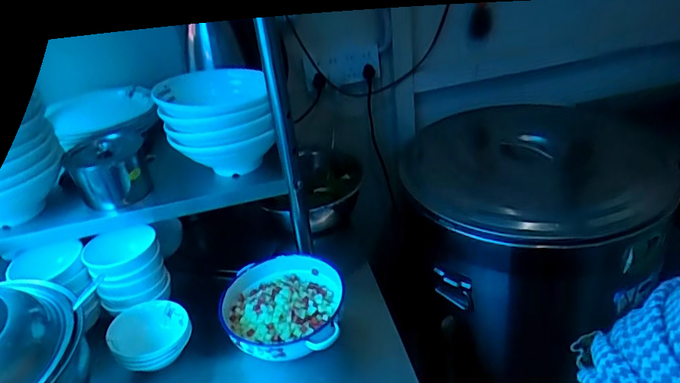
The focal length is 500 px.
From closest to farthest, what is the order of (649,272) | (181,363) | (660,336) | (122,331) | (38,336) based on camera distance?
1. (660,336)
2. (38,336)
3. (122,331)
4. (181,363)
5. (649,272)

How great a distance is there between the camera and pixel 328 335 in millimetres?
701

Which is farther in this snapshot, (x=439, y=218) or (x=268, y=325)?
(x=439, y=218)

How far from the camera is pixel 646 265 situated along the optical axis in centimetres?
90.9

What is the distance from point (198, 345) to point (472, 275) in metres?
0.508

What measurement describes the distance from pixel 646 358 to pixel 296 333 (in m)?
0.544

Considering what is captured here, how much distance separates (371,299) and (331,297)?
7.6 cm

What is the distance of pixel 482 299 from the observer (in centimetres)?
95.5

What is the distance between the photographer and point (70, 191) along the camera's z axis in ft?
2.849

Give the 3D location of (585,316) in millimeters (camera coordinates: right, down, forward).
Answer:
(455, 231, 929)

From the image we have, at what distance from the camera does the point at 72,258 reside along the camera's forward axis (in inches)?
31.93

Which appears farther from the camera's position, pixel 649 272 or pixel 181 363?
pixel 649 272

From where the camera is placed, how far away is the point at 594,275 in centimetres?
86.6

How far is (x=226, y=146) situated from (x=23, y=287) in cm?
34.0

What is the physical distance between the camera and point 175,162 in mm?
923

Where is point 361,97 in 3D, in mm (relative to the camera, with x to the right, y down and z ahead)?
(55, -238, 1267)

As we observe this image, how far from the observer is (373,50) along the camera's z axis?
3.928 ft

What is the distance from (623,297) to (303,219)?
23.76 inches

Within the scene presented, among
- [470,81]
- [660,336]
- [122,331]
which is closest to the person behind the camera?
[660,336]

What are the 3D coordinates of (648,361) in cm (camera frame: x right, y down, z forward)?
(17.4, 9.6, 28.3)

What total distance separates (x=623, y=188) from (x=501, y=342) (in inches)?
14.69

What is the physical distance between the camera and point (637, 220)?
854mm

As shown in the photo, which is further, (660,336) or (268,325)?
(268,325)
